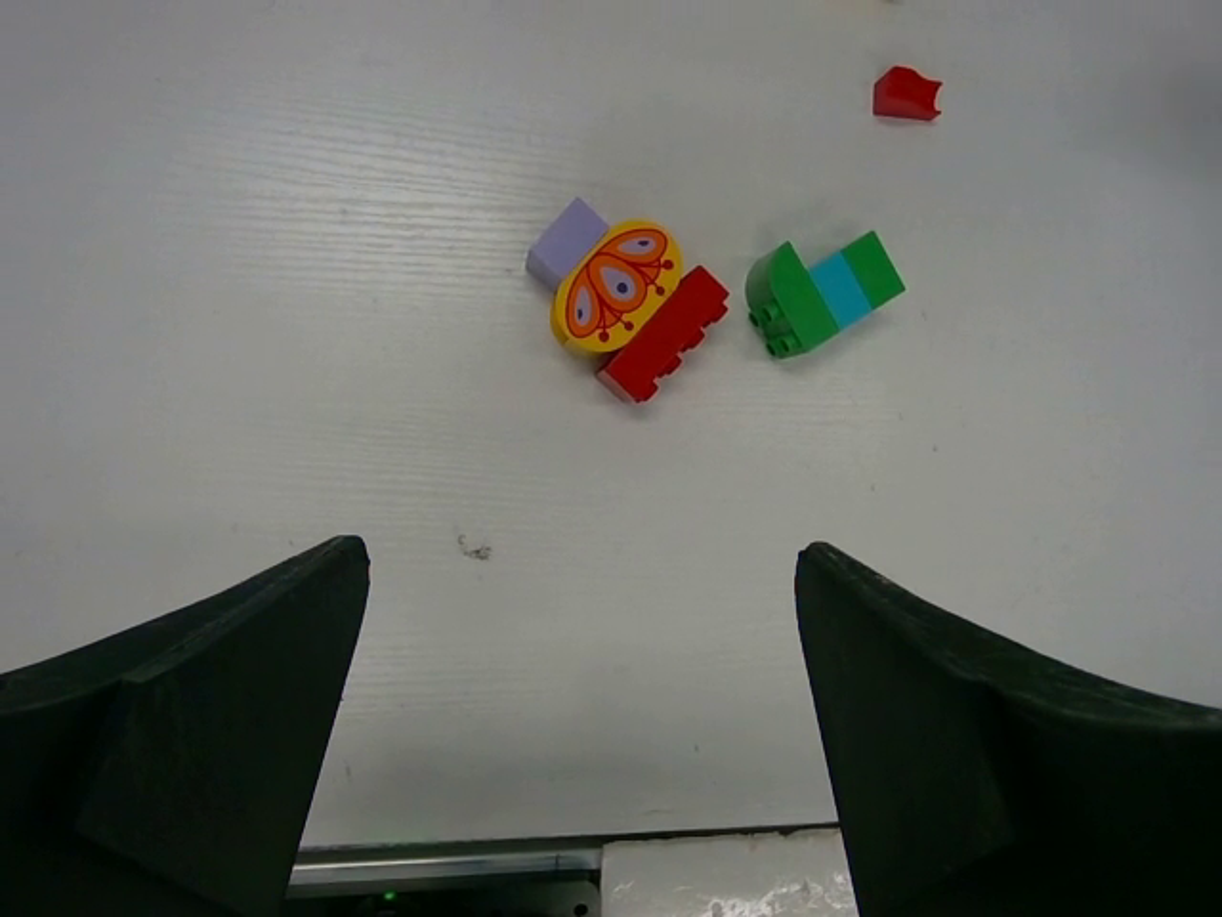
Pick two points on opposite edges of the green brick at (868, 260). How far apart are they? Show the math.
Actual size ≈ 3.0 cm
Endpoints: (857, 239), (889, 298)
Apparent size = √((889 − 857)² + (298 − 239)²) = 67 px
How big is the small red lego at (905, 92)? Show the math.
Actual size ≈ 3.1 cm
Endpoints: (874, 89), (937, 96)
Apparent size = √((937 − 874)² + (96 − 89)²) = 63 px
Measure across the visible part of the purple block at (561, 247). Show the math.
Actual size ≈ 3.8 cm
Endpoints: (534, 278), (592, 212)
Apparent size = √((592 − 534)² + (278 − 212)²) = 88 px
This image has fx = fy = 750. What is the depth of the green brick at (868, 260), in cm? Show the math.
Depth = focal length × actual size ÷ apparent size = 750 × 3.0 ÷ 67 = 33.6 cm
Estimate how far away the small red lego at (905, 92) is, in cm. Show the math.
Depth = focal length × actual size ÷ apparent size = 750 × 3.1 ÷ 63 = 36.9 cm
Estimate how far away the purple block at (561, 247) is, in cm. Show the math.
Depth = focal length × actual size ÷ apparent size = 750 × 3.8 ÷ 88 = 32.4 cm
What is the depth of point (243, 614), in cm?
10.2
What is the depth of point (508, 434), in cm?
34.3
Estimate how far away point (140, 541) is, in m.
0.320
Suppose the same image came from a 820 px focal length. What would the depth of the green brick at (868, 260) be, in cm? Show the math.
Depth = focal length × actual size ÷ apparent size = 820 × 3.0 ÷ 67 = 36.7 cm
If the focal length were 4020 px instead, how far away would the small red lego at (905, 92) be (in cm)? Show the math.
Depth = focal length × actual size ÷ apparent size = 4020 × 3.1 ÷ 63 = 197.8 cm
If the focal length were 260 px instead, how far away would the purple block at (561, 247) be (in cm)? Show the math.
Depth = focal length × actual size ÷ apparent size = 260 × 3.8 ÷ 88 = 11.2 cm
